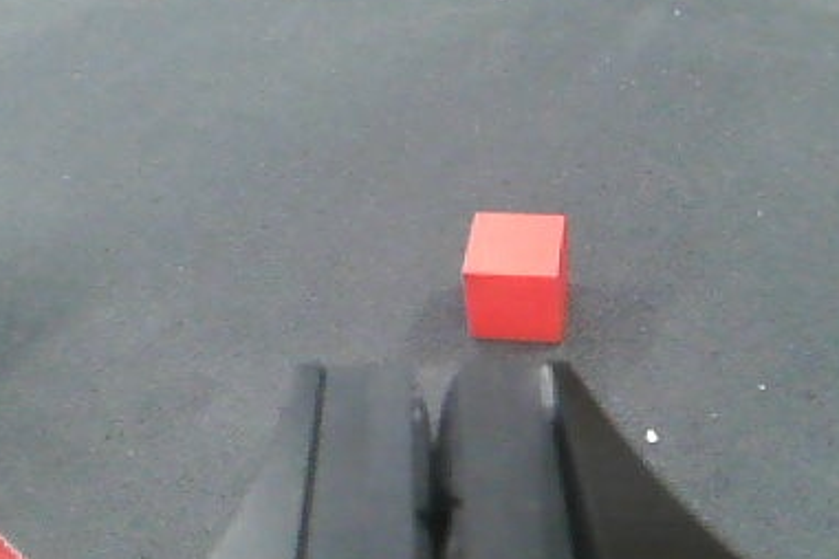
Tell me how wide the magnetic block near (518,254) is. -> 3.7 cm.
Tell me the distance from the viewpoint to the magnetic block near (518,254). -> 39.7 cm.
